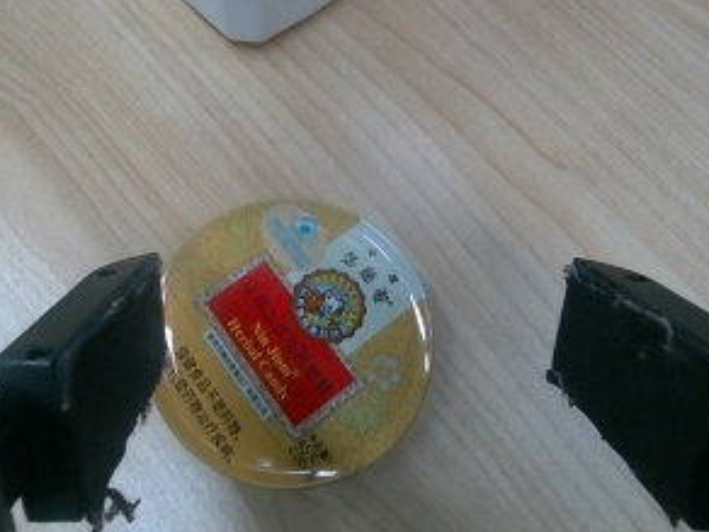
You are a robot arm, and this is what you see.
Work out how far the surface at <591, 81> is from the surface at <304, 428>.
roughly 14.9 centimeters
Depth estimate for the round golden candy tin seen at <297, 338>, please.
The depth is 12.5 centimeters.
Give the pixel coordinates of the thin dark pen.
I don't see a thin dark pen.
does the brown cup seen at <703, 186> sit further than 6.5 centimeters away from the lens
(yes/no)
The camera can't see the brown cup from here.
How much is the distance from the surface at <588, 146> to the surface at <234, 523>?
It comes to 15.6 centimeters.
